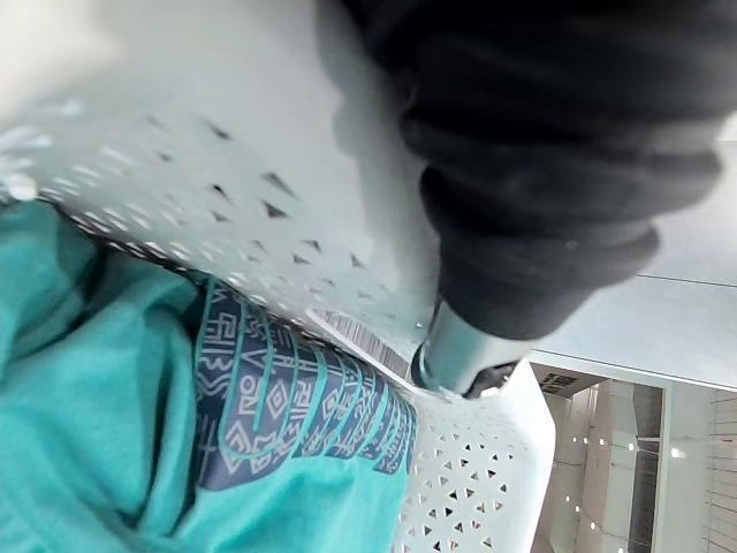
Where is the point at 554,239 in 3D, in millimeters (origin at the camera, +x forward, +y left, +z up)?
(49, -25, 7)

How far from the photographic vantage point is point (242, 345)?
12.0 centimetres

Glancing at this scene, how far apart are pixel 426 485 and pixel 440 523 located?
0.95 inches

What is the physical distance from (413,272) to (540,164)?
0.038m

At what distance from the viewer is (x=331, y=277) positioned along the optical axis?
3.60 inches

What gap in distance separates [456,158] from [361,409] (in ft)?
0.450

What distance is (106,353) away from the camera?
0.325ft

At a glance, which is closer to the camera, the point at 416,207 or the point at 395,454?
the point at 416,207

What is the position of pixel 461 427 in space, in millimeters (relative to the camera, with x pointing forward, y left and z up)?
(236, -56, -95)

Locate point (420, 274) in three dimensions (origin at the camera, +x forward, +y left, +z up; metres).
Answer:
(0.076, -0.009, 0.003)

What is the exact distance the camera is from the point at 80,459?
0.093 metres

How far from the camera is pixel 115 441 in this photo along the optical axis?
0.316 ft

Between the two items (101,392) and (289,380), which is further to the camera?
(289,380)

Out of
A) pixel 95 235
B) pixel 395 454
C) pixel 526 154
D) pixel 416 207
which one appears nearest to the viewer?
pixel 526 154

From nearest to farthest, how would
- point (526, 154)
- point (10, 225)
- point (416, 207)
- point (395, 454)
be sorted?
point (526, 154) → point (416, 207) → point (10, 225) → point (395, 454)

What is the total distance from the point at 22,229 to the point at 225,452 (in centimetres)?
8.1

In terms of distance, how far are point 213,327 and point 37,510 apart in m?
0.061

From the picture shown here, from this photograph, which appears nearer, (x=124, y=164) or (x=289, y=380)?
(x=124, y=164)

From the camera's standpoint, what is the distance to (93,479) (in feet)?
0.309

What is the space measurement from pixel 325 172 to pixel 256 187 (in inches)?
0.62

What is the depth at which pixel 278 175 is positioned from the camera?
64mm

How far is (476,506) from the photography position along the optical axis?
225 mm

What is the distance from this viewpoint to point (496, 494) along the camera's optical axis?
0.222m
